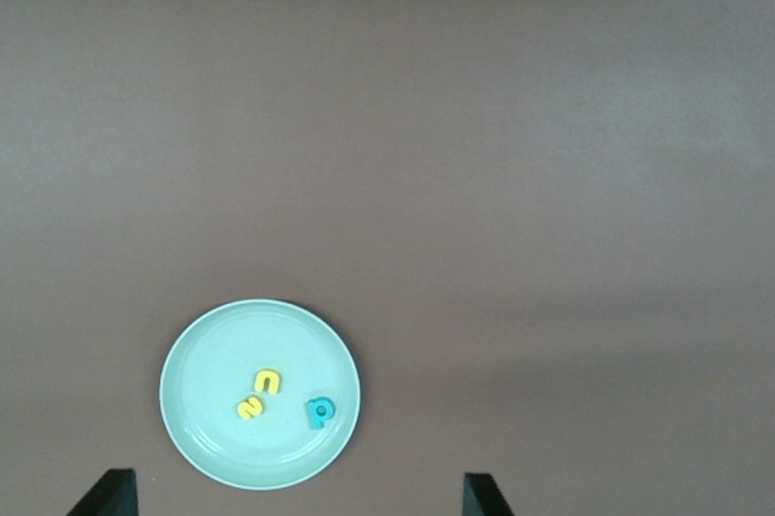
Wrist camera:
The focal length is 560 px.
Prompt: How far in front of the end effector tip, along its axis, is the round mint-green plate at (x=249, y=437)?
(A) 18.4 cm
(B) 39.7 cm
Response: (B) 39.7 cm

Prompt: Does the round mint-green plate lie on the left-hand or right-hand side of the gripper?
(A) left
(B) right
Response: (A) left

